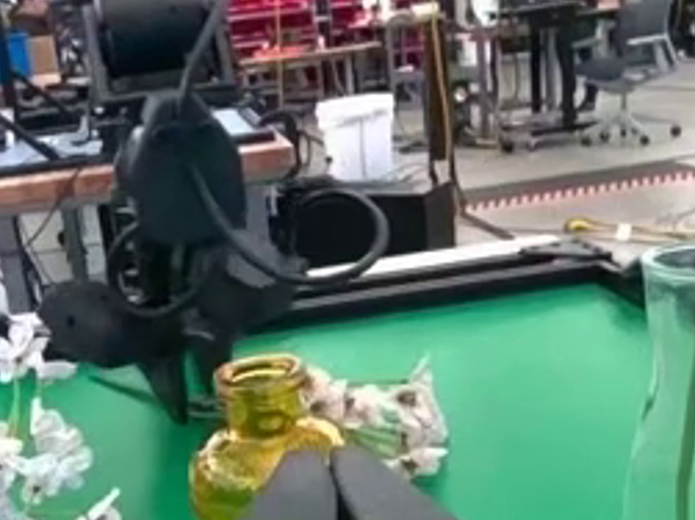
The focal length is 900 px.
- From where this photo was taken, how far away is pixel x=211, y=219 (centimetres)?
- 45.8 cm
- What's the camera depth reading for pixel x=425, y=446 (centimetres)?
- 51.5 cm
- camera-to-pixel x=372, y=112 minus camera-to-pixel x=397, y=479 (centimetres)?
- 408.1 cm
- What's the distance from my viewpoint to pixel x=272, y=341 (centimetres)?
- 77.0 cm
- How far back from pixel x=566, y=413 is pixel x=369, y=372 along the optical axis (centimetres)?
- 9.8 cm
